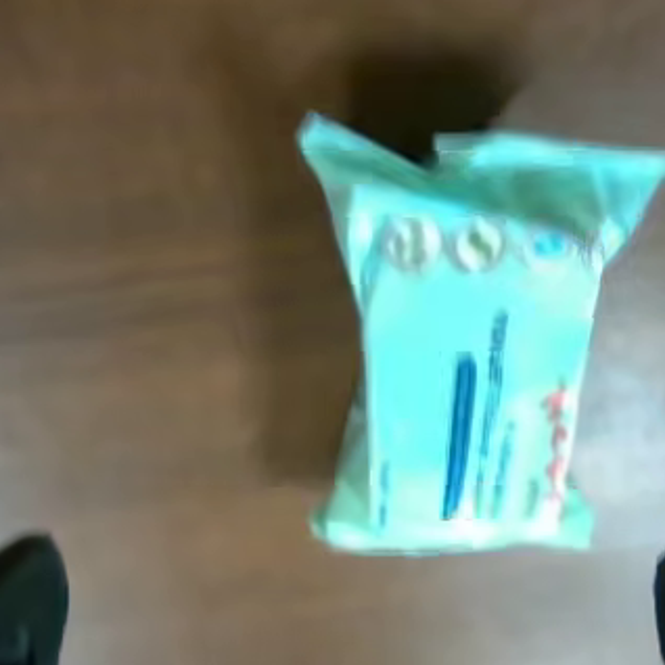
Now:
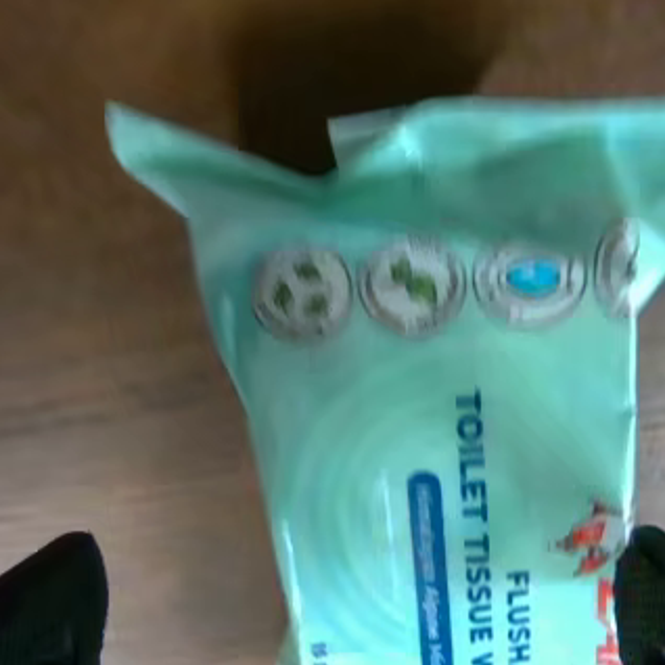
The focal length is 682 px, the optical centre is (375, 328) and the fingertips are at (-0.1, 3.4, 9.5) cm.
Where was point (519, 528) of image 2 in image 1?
[517, 393]
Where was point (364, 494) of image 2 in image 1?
[429, 367]
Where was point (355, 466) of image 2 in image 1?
[427, 350]
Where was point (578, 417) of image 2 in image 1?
[559, 332]
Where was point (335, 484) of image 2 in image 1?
[412, 360]
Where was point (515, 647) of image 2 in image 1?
[500, 462]
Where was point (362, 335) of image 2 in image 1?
[445, 271]
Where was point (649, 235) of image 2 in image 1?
[612, 228]
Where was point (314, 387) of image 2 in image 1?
[411, 300]
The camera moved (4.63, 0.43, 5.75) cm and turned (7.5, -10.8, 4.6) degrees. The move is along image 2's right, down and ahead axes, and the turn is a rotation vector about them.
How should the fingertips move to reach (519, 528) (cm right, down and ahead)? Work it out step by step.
Same point in image 1: (517, 393)
Lens distortion: small
Without the rotation = (517, 393) rotated by (-7.5, 10.8, -4.6) degrees = (672, 474)
Parallax in x = 672 − 519 = 153 px
Pixels from centre = 672 − 375 = 297 px
Depth = (focal length × move right − pixels from centre × move ahead) / parallax = (682 × 4.63 − 297 × 5.75) / 153 = (3157.66 − 1707.75) / 153 = 1449.91 / 153 = 9.5 cm
Right of the camera = (x − centre x) × depth / focal length = (519 − 375) × 9.5 / 682 = 2.0 cm
Down from the camera = (y − centre y) × depth / focal length = (528 − 328) × 9.5 / 682 = 2.8 cm
Offset = (right, down, depth) − fingertips = (2.0, 2.8, 9.5) − (-0.1, 3.4, 9.5) = (2.1, -0.6, 0.0) cm
Would the fingertips close on that exact spot? maybe
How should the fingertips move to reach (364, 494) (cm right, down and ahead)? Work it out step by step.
Same point in image 1: (429, 367)
Lens distortion: small
Without the rotation = (429, 367) rotated by (-7.5, 10.8, -4.6) degrees = (571, 451)
Parallax in x = 571 − 364 = 207 px
Pixels from centre = 571 − 375 = 196 px
Depth = (focal length × move right − pixels from centre × move ahead) / parallax = (682 × 4.63 − 196 × 5.75) / 207 = (3157.66 − 1127) / 207 = 2030.66 / 207 = 9.8 cm
Right of the camera = (x − centre x) × depth / focal length = (364 − 375) × 9.8 / 682 = -0.2 cm
Down from the camera = (y − centre y) × depth / focal length = (494 − 328) × 9.8 / 682 = 2.4 cm
Offset = (right, down, depth) − fingertips = (-0.2, 2.4, 9.8) − (-0.1, 3.4, 9.5) = (-0.1, -1.0, 0.3) cm
Would the fingertips close on that exact spot? maybe
